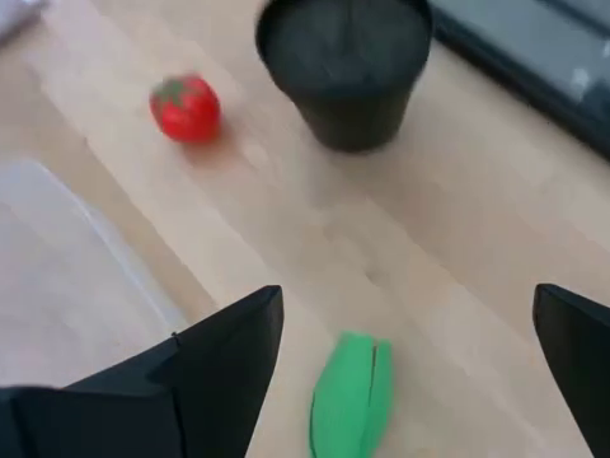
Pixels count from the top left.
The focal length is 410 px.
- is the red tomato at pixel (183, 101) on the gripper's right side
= no
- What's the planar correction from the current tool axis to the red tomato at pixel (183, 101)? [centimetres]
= left: 15.4 / up: 3.7
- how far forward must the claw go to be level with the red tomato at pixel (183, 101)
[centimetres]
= 23.7
